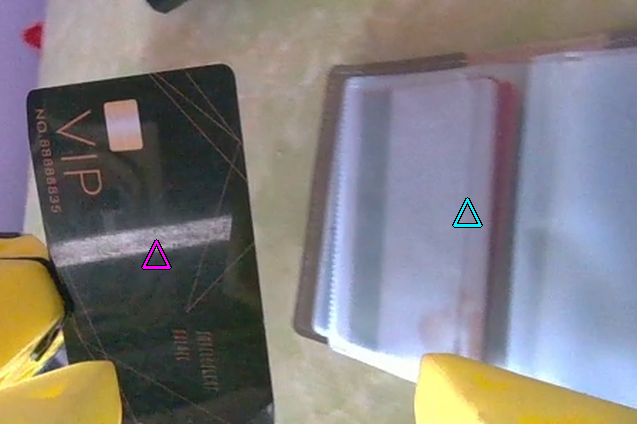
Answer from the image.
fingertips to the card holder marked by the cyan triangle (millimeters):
88
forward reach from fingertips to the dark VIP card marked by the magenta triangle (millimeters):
36
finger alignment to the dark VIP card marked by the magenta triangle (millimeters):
left 25, up 2
